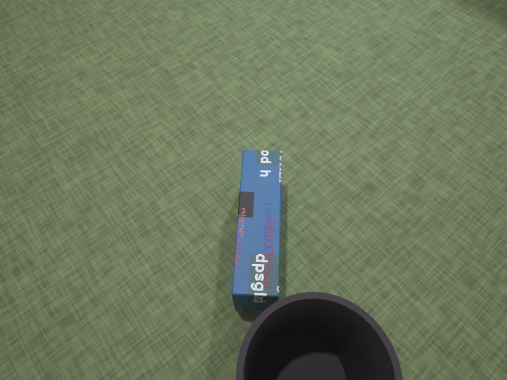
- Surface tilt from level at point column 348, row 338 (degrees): 88 deg
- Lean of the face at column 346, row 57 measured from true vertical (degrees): 90 deg
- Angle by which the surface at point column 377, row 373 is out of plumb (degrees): 2 deg
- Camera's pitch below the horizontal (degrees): 61 deg
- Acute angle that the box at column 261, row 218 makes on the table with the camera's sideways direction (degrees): 87 deg
